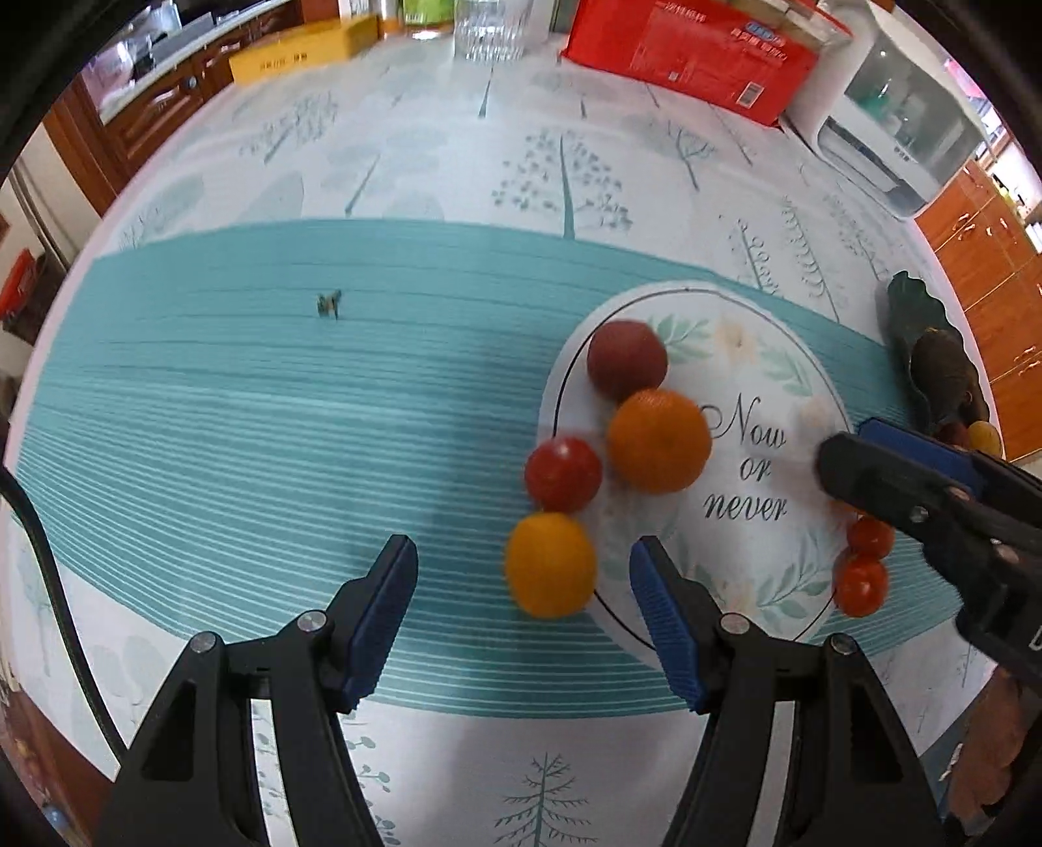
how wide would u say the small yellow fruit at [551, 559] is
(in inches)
1.2in.

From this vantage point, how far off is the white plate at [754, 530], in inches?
6.3in.

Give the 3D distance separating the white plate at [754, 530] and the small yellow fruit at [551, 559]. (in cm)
10.7cm.

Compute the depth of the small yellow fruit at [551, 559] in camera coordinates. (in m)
0.121m.

